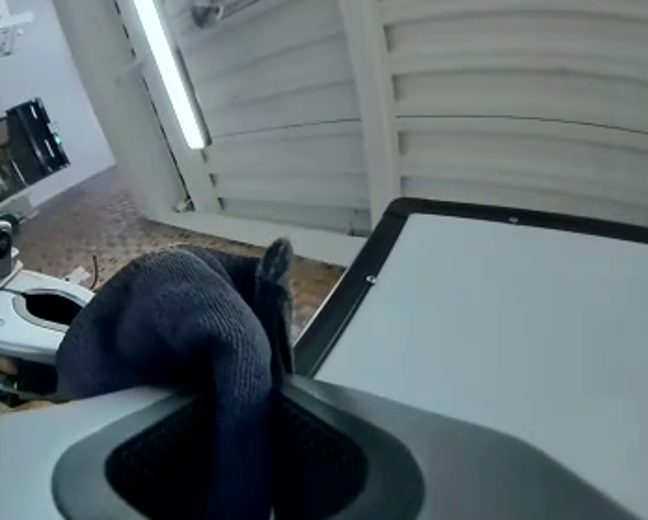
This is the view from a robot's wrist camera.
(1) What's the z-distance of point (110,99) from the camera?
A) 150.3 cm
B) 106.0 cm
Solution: A)
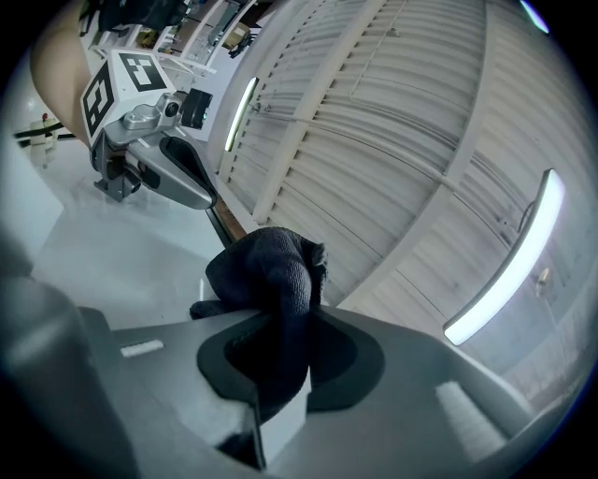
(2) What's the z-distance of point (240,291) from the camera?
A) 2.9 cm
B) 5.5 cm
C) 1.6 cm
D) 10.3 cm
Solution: D)
